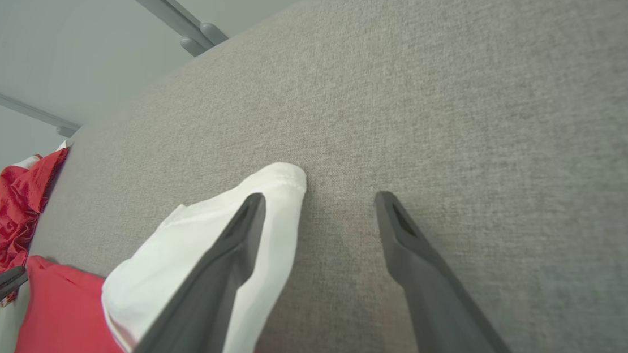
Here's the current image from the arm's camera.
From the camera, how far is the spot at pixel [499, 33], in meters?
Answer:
I'd say 0.12 m.
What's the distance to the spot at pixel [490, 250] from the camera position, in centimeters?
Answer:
Approximately 9 cm.
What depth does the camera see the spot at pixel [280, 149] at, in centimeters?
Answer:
The camera is 16 cm from the spot at pixel [280, 149].
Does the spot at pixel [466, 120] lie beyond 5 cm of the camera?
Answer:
Yes.
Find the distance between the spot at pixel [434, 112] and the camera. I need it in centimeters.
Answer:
I'd say 12 cm.
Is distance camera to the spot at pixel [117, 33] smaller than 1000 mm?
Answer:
Yes.
